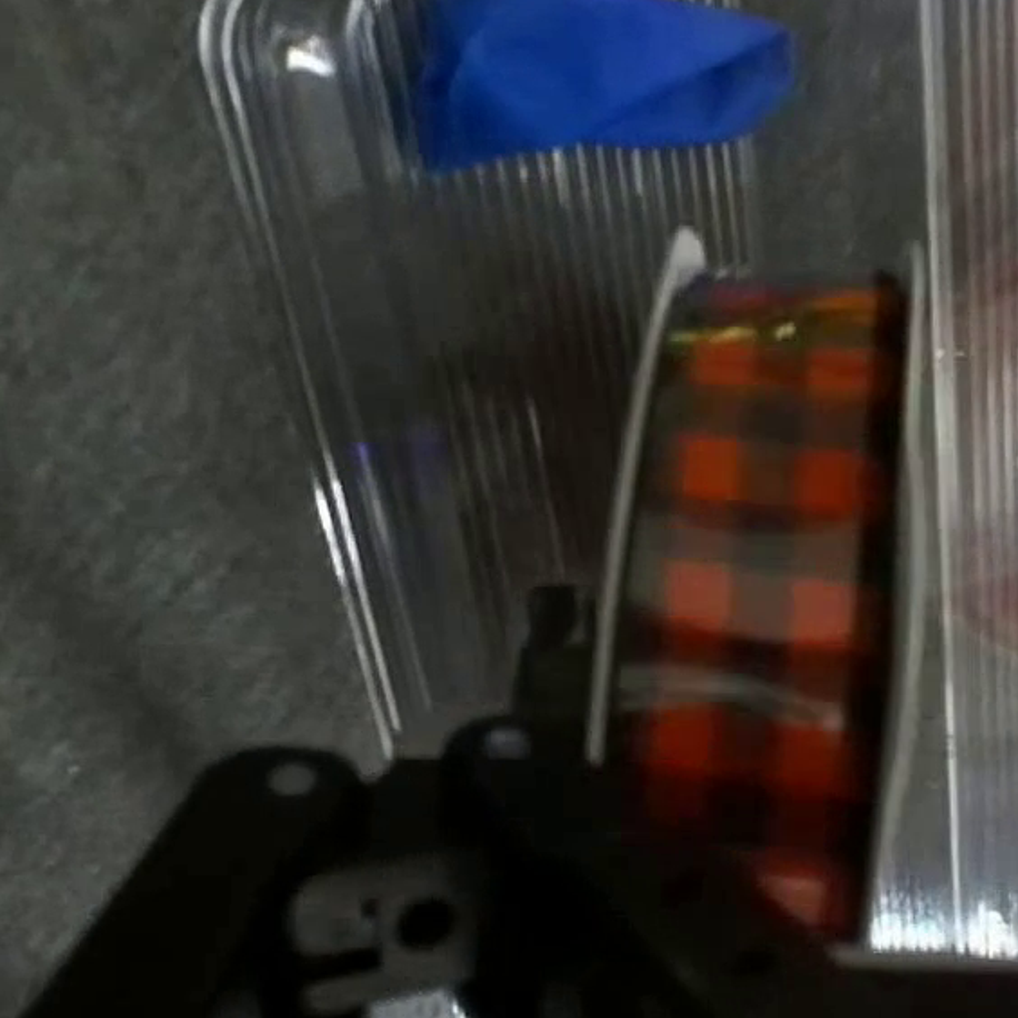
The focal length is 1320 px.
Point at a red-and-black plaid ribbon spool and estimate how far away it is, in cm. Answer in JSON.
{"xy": [768, 571], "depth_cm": 14.1}
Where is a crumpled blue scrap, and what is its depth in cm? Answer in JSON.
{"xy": [594, 64], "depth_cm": 15.8}
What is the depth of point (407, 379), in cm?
17.9
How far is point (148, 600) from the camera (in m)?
0.17
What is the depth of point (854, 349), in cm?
15.4
